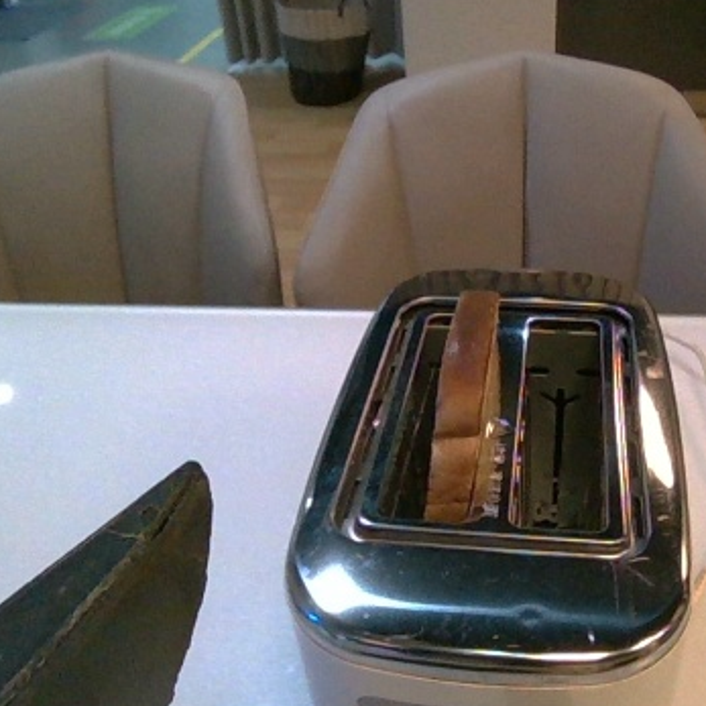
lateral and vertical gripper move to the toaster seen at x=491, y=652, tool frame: left by 0.3 cm, down by 16.0 cm
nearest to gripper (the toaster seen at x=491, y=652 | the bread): the toaster
